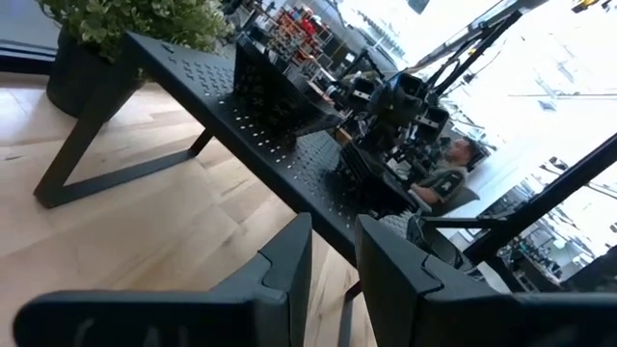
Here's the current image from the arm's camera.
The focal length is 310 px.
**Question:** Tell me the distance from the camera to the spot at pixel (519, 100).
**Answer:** 2439 millimetres

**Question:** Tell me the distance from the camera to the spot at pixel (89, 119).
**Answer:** 216 millimetres

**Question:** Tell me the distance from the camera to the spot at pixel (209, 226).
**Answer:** 330 millimetres

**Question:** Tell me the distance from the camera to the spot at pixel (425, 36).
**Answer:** 2348 millimetres

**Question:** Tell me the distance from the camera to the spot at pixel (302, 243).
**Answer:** 80 millimetres

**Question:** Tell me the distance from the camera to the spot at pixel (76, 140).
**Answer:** 222 millimetres

